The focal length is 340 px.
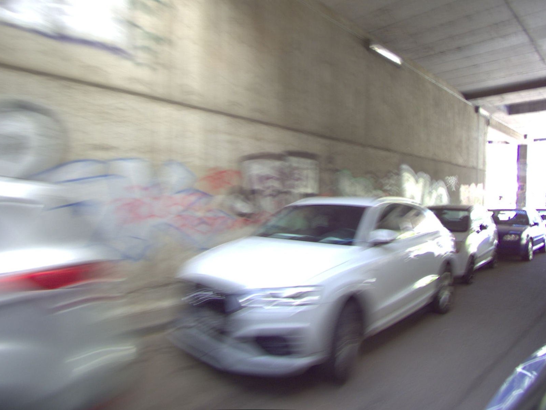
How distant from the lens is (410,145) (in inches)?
374

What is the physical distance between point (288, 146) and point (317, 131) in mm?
886

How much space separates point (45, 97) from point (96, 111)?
51 cm

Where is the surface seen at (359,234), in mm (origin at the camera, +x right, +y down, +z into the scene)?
(879, 288, 3501)

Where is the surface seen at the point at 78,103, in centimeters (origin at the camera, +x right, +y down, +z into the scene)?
(-221, -111, 372)

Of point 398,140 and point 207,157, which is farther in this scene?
point 398,140

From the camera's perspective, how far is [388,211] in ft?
13.2

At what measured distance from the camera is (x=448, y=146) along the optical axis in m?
11.5

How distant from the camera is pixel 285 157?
6073 mm

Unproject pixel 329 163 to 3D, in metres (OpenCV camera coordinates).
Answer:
(1.14, -0.81, 6.98)

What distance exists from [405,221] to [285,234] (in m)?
1.51

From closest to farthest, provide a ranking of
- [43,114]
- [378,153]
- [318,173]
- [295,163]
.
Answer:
[43,114], [295,163], [318,173], [378,153]

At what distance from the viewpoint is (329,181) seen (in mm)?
6972

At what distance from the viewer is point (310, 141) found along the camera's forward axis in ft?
21.6

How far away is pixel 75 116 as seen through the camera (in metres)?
3.69

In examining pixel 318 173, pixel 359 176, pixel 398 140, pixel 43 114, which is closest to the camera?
pixel 43 114

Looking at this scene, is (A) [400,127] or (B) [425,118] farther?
(B) [425,118]

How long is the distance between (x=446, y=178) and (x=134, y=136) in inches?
404

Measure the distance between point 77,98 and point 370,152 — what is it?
627cm

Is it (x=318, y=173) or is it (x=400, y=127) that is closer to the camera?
(x=318, y=173)

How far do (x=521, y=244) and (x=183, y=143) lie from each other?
9.28 m

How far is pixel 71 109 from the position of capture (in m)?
3.66

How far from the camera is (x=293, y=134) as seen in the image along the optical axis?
6.22 metres
